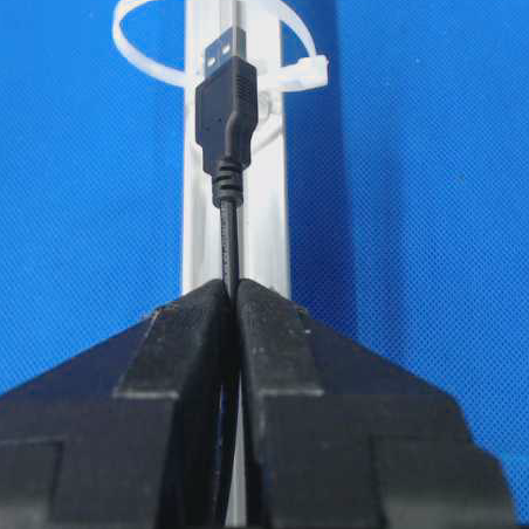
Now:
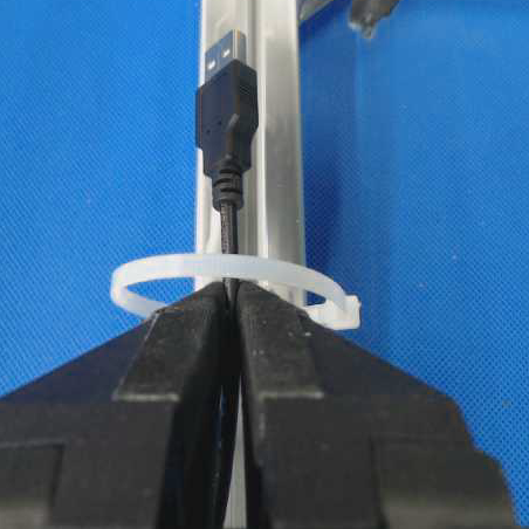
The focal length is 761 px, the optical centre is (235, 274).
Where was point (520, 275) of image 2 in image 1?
[474, 75]
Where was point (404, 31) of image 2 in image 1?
out of view
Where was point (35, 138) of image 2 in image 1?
out of view
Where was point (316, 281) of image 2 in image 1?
[286, 13]
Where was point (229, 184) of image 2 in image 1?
moved
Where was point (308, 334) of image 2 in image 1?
on the gripper
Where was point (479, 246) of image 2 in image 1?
[438, 52]
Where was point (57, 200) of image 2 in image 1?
[63, 17]
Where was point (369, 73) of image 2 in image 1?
out of view
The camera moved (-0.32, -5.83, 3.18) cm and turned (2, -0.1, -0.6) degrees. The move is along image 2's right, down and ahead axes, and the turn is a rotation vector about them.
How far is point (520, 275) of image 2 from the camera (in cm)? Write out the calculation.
Match in image 1: (474, 75)
Lens distortion: small
Corrected for the turn = (474, 75) rotated by (-2, 0.1, 0.6) degrees = (475, 106)
Shift in y = 106 − 275 = -169 px
Pixels from centre = 106 − 274 = -168 px
Depth = (focal length × move down − pixels from centre × move ahead) ÷ shift = (761 × (-5.83) − (-168) × 3.18) ÷ (-169) = (-4436.63 − (-534.24)) ÷ (-169) = -3902.39 ÷ (-169) = 23.1 cm
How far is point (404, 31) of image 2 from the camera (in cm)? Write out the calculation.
Match in image 1: out of view, so can't triangulate
Depth ≈ 26.3 cm
